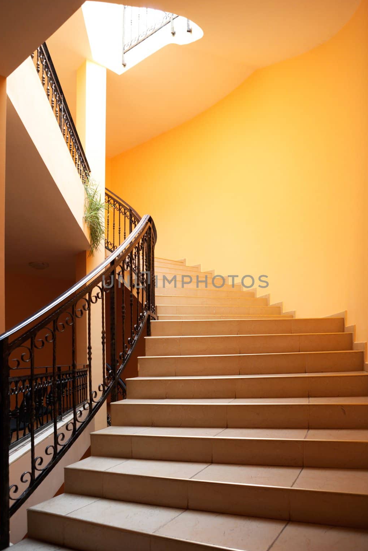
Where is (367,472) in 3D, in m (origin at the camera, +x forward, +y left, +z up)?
(2.48, -1.02, -1.09)

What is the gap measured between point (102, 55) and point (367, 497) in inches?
310

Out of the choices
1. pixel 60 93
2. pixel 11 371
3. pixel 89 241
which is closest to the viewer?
pixel 60 93

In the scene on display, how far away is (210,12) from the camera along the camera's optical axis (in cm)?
508

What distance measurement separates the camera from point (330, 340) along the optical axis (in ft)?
13.3

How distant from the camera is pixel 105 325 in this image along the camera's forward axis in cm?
769

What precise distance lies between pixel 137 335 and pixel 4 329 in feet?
4.24

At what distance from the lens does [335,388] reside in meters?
3.31

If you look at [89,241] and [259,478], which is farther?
[89,241]

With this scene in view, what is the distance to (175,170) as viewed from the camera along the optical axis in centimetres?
936

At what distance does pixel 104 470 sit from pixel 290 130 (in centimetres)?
566

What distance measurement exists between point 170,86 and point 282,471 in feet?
24.8

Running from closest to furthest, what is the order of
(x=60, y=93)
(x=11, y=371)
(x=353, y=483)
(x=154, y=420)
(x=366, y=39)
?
(x=353, y=483) → (x=154, y=420) → (x=366, y=39) → (x=60, y=93) → (x=11, y=371)

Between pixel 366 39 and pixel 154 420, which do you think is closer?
pixel 154 420

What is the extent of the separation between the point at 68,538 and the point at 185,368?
1.67 metres

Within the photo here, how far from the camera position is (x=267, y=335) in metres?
4.00

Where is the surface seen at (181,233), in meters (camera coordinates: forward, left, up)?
(9.01, 0.05, 0.85)

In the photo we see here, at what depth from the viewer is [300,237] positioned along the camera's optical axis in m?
6.18

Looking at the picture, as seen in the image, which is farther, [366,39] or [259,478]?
[366,39]

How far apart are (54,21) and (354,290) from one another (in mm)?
3517

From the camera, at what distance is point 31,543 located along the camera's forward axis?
94.8 inches

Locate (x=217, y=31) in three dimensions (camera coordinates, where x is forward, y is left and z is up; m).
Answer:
(5.81, -0.44, 3.14)

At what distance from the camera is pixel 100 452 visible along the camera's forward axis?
3077 millimetres
